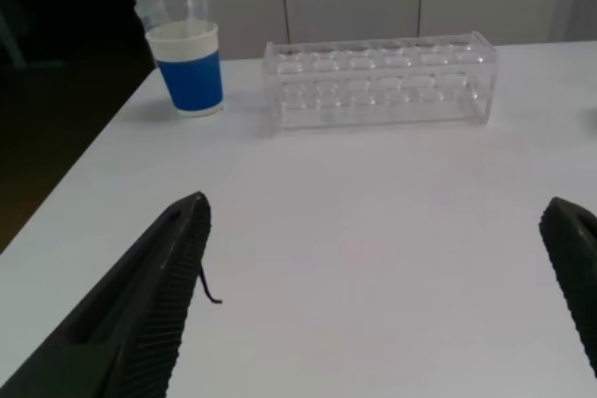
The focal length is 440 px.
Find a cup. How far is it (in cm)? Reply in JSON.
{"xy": [185, 50], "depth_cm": 46.2}
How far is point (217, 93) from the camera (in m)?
0.51
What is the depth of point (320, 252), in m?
0.33
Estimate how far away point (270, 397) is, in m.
0.24
